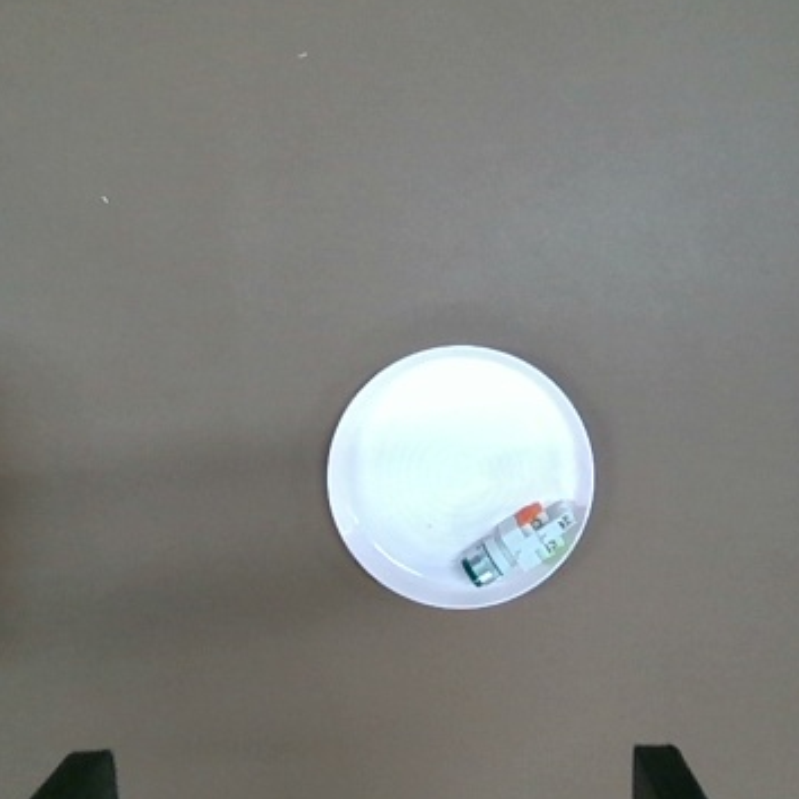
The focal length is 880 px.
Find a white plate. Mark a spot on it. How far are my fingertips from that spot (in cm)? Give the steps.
Where the fingertips would meet: pixel (376, 764), depth ~ 16.4 cm
White plate: pixel (432, 457), depth ~ 61.6 cm
Forward = object depth - fingertip depth = 61.6 - 16.4 = 45.2 cm
Right of the fingertips ~ 0.9 cm
Down from the fingertips ~ -5.2 cm
Straight-line distance = sqrt(forward**2 + right**2 + down**2) = sqrt(45.2**2 + 0.9**2 + (-5.2)**2) = 45.5 cm
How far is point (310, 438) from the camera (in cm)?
62.1
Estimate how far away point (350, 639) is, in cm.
64.0
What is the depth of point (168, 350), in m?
0.61
